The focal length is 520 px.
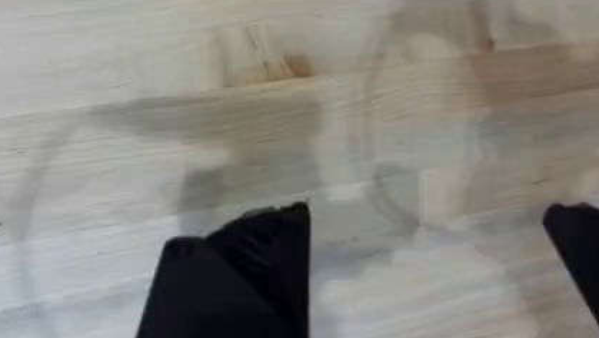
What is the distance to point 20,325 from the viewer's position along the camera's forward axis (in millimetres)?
389

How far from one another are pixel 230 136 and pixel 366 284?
0.17 metres

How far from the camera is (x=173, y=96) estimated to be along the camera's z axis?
40.4cm

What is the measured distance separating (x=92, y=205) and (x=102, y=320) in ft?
0.29

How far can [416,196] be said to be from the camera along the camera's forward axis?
1.458 ft

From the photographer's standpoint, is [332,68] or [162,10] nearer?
[162,10]

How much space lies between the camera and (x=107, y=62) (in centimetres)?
39.5

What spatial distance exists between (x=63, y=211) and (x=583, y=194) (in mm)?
447

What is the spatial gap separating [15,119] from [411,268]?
0.33 metres

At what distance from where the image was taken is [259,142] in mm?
418

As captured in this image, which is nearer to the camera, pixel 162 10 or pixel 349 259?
pixel 162 10

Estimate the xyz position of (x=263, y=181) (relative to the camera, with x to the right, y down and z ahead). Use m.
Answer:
(-0.029, 0.010, 0.419)

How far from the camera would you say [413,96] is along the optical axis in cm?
44.0

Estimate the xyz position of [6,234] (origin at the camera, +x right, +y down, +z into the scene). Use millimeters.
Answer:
(-215, 48, 386)

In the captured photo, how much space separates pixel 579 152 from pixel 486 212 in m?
0.11

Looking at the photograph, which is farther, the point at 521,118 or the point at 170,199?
the point at 521,118

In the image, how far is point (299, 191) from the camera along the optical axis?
0.42 m

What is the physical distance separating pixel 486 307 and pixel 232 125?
0.28 m

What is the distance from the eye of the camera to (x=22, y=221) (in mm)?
387

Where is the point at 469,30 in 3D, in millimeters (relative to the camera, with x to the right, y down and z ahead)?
(147, -119, 448)

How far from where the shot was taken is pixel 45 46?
386mm
